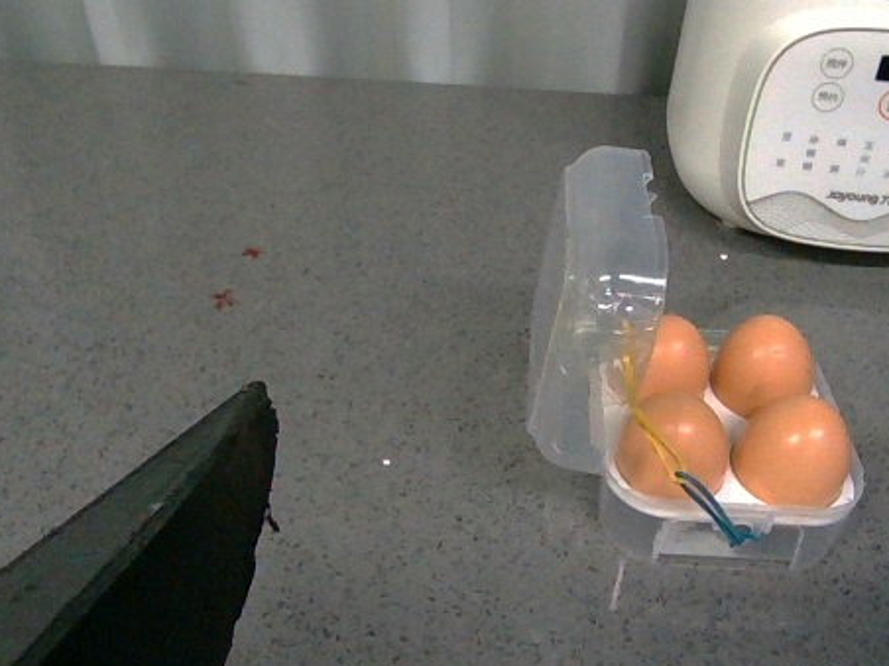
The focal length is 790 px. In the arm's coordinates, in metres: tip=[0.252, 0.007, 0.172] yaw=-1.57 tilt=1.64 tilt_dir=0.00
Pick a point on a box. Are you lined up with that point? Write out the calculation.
Box: at (606, 285)
Going straight down, the gripper lands: below the image
Offset right in the image ≈ 0.018 m
Offset up in the image ≈ 0.132 m
Image right, in the arm's axes = (cos(yaw), sin(yaw)) = (cos(-1.57), sin(-1.57)) = (0.001, -1.000)
Image up, in the arm's axes = (-sin(yaw), cos(yaw)) = (1.000, 0.001)
Move = offset right × image right + offset up × image up = 0.018 × (0.001, -1.000) + 0.132 × (1.000, 0.001) = (0.132, -0.018) m
Goal = tip + move = (0.252, 0.007) + (0.132, -0.018) = (0.384, -0.011) m
Length of the move = √(0.132² + (-0.018)²) = 0.133 m
Lined up (within 0.02 m)? 0.133 ≥ 0.02, so no
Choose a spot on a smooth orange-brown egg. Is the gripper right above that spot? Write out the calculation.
Smooth orange-brown egg: at (685, 421)
Going straight down, the gripper lands: below the image
Offset right in the image ≈ 0.053 m
Offset up in the image ≈ 0.146 m
Image right, in the arm's axes = (cos(yaw), sin(yaw)) = (cos(-1.57), sin(-1.57)) = (0.001, -1.000)
Image up, in the arm's axes = (-sin(yaw), cos(yaw)) = (1.000, 0.001)
Move = offset right × image right + offset up × image up = 0.053 × (0.001, -1.000) + 0.146 × (1.000, 0.001) = (0.146, -0.053) m
Goal = tip + move = (0.252, 0.007) + (0.146, -0.053) = (0.398, -0.046) m
Length of the move = √(0.146² + (-0.053)²) = 0.155 m
Lined up (within 0.02 m)? 0.155 ≥ 0.02, so no
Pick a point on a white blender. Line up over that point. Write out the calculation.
White blender: at (868, 34)
Going straight down, the gripper lands: below the image
Offset right in the image ≈ 0.171 m
Offset up in the image ≈ 0.330 m
Image right, in the arm's axes = (cos(yaw), sin(yaw)) = (cos(-1.57), sin(-1.57)) = (0.001, -1.000)
Image up, in the arm's axes = (-sin(yaw), cos(yaw)) = (1.000, 0.001)
Move = offset right × image right + offset up × image up = 0.171 × (0.001, -1.000) + 0.330 × (1.000, 0.001) = (0.330, -0.171) m
Goal = tip + move = (0.252, 0.007) + (0.330, -0.171) = (0.582, -0.164) m
Length of the move = √(0.330² + (-0.171)²) = 0.372 m
Already lined up (within 0.02 m)? 0.372 ≥ 0.02, so no
